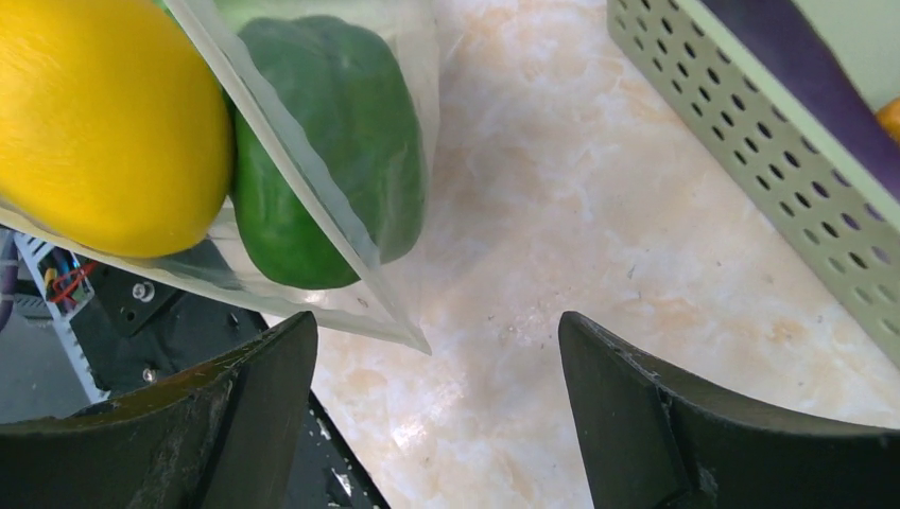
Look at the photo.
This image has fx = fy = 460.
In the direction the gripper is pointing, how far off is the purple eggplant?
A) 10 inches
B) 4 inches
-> B) 4 inches
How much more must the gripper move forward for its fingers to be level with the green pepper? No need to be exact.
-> 2 inches.
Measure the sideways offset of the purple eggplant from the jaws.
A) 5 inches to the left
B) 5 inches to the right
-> B) 5 inches to the right
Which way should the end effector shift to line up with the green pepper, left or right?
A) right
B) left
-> B) left
